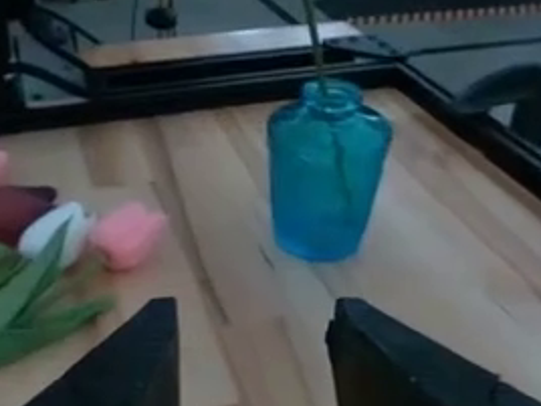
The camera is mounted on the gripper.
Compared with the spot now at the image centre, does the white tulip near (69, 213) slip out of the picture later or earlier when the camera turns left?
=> later
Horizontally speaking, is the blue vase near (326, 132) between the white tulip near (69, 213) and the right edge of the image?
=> yes
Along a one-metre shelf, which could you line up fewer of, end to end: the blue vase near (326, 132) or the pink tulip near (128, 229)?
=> the blue vase
